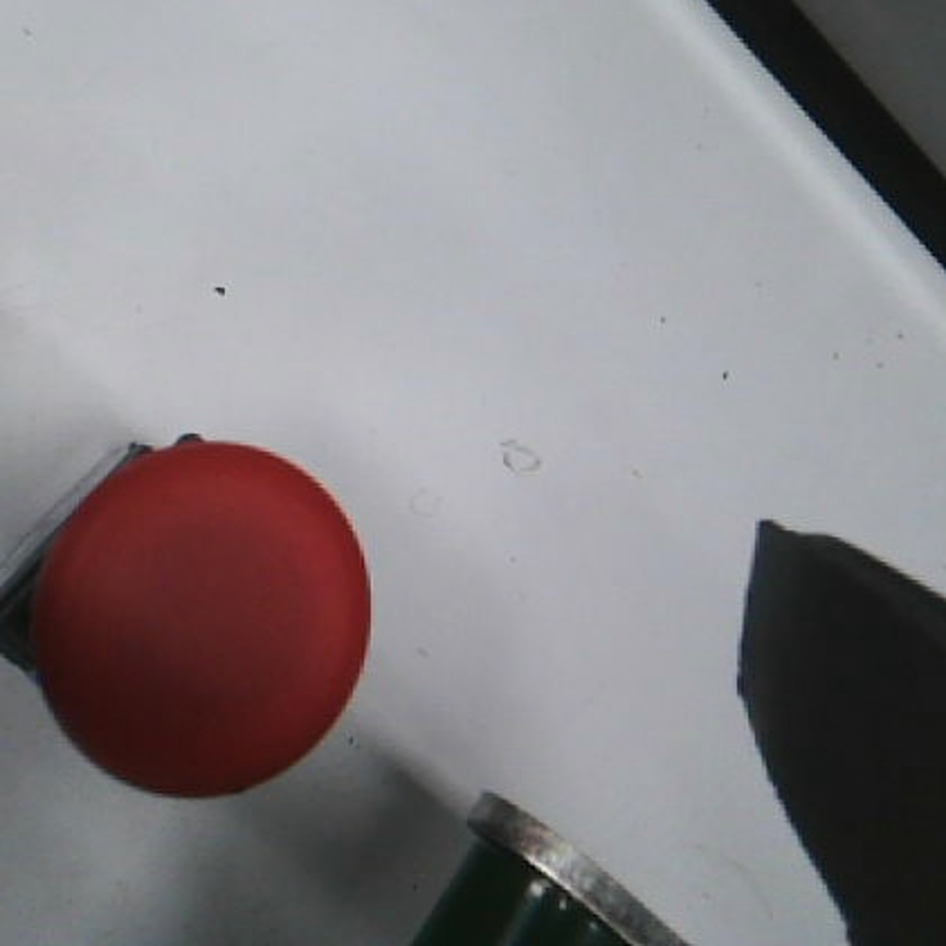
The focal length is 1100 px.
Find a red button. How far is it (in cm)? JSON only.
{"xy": [203, 598], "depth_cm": 12.3}
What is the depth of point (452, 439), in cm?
22.1
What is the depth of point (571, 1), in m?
0.248
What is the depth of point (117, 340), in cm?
19.8
